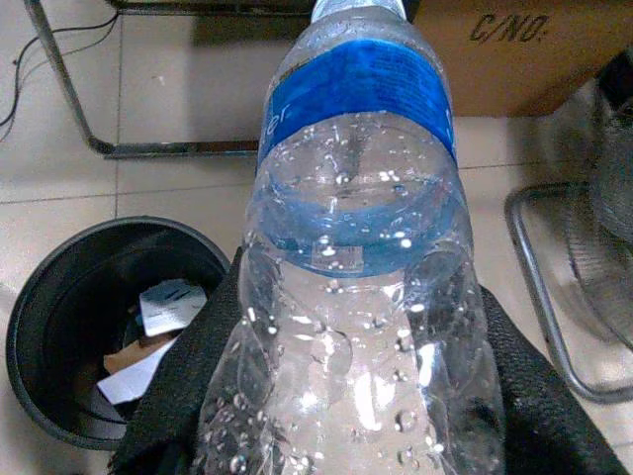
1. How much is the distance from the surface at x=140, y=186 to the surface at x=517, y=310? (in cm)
~77.3 cm
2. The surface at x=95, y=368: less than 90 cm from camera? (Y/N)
Y
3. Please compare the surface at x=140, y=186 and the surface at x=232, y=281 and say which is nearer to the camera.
the surface at x=232, y=281
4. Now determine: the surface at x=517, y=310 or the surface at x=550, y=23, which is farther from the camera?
the surface at x=517, y=310
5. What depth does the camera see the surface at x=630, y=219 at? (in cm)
~60.4 cm
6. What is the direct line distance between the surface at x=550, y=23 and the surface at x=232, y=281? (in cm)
~78.4 cm
